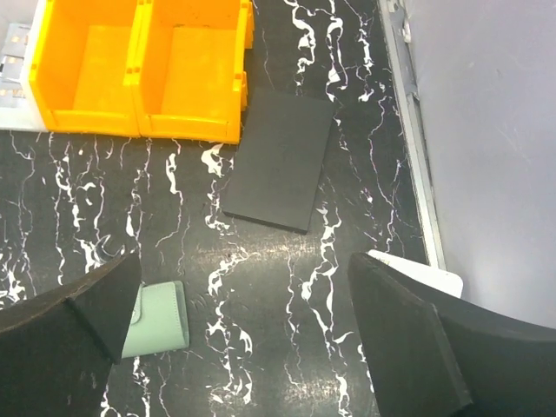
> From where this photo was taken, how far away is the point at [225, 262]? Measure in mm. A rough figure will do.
442 mm
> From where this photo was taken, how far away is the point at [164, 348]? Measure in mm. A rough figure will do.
404 mm
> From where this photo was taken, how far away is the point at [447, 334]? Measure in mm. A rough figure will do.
75 mm
